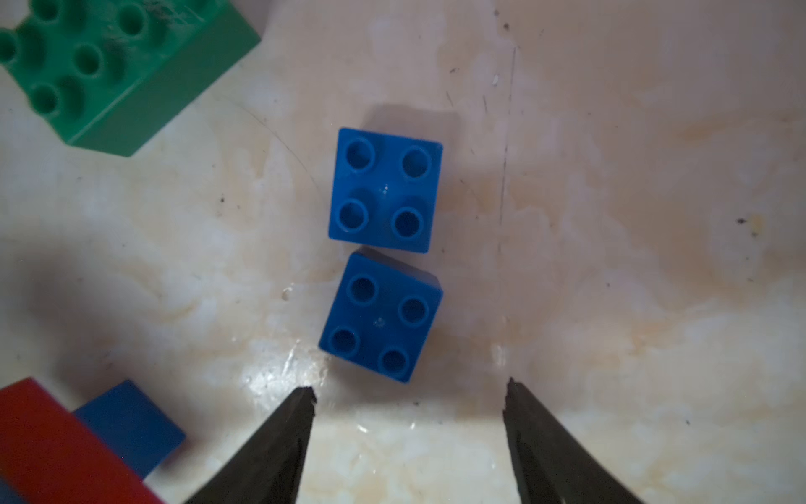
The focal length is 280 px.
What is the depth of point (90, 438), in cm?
9.2
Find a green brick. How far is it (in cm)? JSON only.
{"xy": [110, 64], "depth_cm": 8.1}
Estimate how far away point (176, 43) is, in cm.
8.3
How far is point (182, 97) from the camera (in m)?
0.098
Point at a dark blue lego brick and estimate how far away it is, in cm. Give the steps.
Position in the image: (387, 169)
Edges: (333, 183), (436, 197)
Span in the image = √((436 - 333)² + (197 - 183)²) = 104 px
Real span ≈ 3.2 cm
Distance from the camera = focal length × real span / span in the image = 280 × 3.2 / 104 = 8.6 cm
